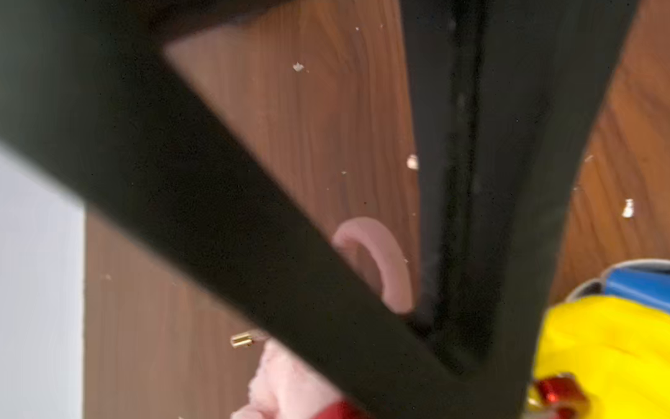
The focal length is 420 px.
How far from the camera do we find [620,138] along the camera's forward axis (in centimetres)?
16.5

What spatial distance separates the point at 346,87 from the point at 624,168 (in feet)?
0.564

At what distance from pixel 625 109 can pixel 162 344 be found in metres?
0.387

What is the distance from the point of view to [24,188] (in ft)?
1.720

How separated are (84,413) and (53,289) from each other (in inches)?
5.48

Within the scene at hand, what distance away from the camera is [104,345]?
47.3 centimetres

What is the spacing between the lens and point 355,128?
0.882 ft

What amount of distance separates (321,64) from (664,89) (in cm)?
20.9

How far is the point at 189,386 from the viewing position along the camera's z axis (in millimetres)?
348

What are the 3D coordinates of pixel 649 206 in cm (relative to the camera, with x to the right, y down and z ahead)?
(12.5, -0.1, 15.5)

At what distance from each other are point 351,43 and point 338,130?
56 millimetres

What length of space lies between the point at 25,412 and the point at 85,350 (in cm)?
7.5

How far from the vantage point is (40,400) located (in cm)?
47.9

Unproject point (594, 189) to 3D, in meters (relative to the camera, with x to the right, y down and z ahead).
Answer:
(0.111, -0.008, 0.169)

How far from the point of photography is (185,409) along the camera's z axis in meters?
0.346

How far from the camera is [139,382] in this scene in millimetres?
406

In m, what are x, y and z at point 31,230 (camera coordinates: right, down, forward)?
(-0.347, 0.025, 0.518)

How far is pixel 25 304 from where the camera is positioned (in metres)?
0.494
